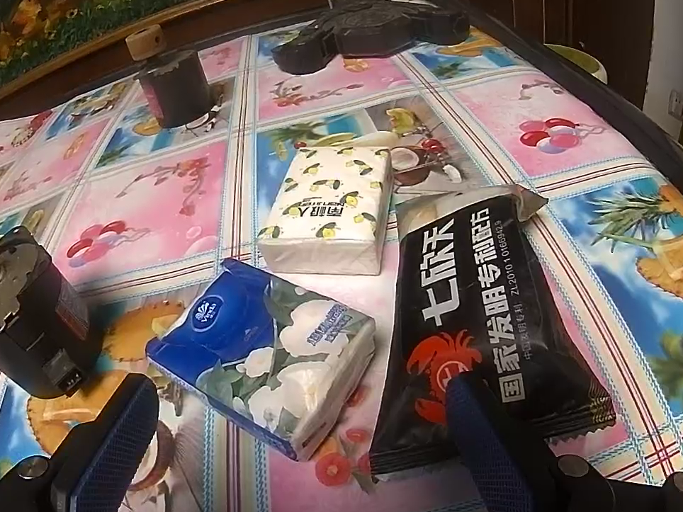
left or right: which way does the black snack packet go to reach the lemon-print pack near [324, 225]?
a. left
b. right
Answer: a
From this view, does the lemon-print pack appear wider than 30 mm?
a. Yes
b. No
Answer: a
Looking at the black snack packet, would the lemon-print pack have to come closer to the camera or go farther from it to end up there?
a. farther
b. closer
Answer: b
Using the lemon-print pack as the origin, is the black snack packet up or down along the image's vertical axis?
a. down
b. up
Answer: a
